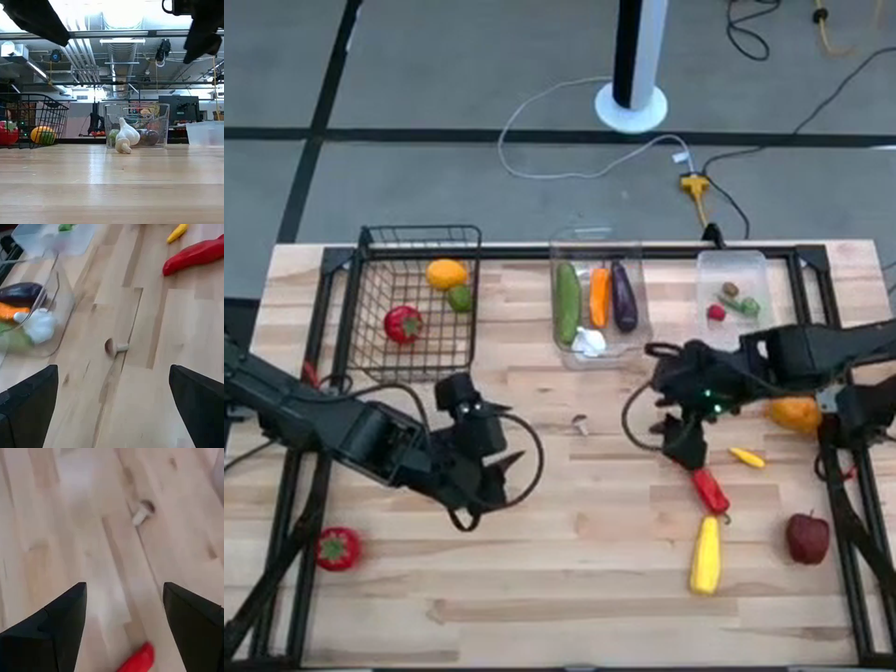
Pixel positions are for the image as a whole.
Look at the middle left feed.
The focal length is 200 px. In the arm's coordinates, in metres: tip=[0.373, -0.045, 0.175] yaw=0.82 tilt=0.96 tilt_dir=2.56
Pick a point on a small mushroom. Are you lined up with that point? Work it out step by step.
Small mushroom: at (114, 346)
Spot straight below the gripper: (140, 428)
Error right in the picture ≈ -0.021 m
Error up in the picture ≈ 0.112 m
Picture right, in the arm's axes = (cos(yaw), sin(yaw)) = (cos(0.82), sin(0.82)) = (0.682, 0.731)
Picture up, in the arm's axes = (-sin(yaw), cos(yaw)) = (-0.731, 0.682)
Move = error right · picture right + error up · picture up = -0.021 · (0.682, 0.731) + 0.112 · (-0.731, 0.682) = (-0.096, 0.061) m
Target = tip + move = (0.373, -0.045) + (-0.096, 0.061) = (0.277, 0.016) m
Distance to move = √((-0.096)² + 0.061²) = 0.114 m
Lined up (within 0.02 m)? 0.114 ≥ 0.02, so no
